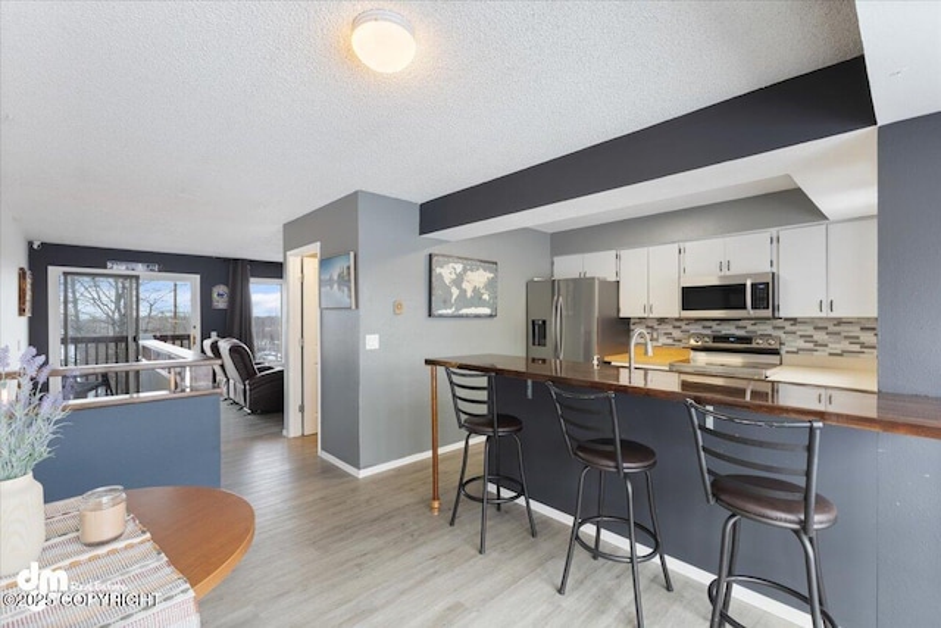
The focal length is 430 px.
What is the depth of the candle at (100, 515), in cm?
111.5
